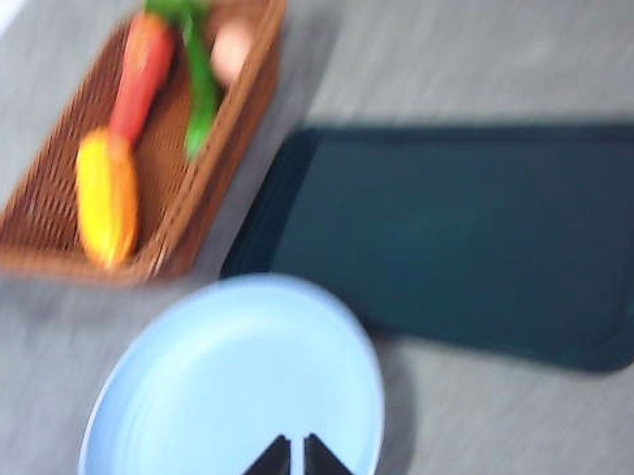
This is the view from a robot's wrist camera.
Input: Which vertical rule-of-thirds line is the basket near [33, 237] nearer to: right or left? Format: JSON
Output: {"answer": "left"}
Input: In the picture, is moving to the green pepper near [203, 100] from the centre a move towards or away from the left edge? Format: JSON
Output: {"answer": "towards"}
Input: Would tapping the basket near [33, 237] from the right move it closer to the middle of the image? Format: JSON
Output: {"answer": "no"}
